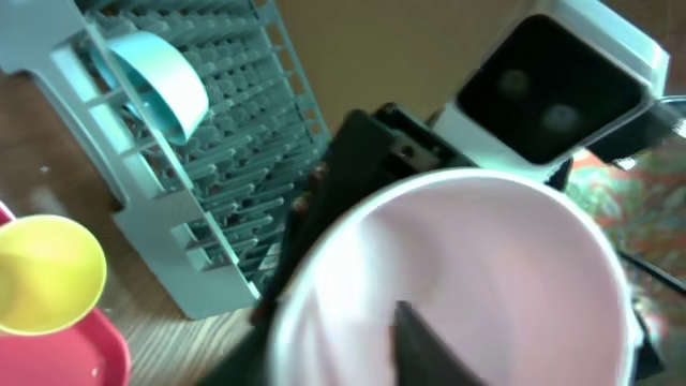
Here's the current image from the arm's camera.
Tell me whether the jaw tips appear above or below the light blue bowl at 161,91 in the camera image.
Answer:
below
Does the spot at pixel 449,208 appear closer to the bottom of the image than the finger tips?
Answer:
no
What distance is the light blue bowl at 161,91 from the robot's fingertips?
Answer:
around 28.7 cm
